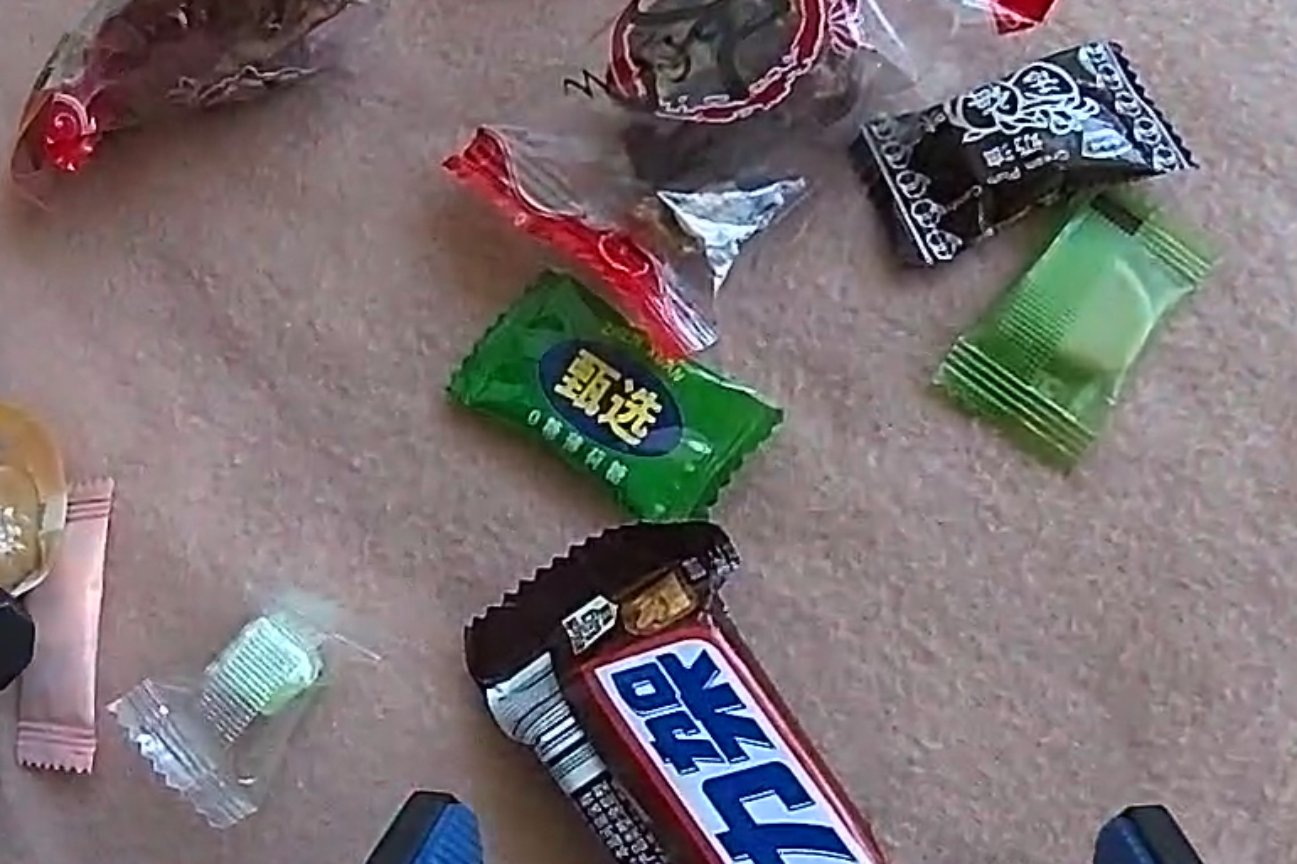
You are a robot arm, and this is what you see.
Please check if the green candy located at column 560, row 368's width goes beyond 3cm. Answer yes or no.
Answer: no
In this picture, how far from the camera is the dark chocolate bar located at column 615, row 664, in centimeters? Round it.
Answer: 13
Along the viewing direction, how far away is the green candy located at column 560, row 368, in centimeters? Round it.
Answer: 15
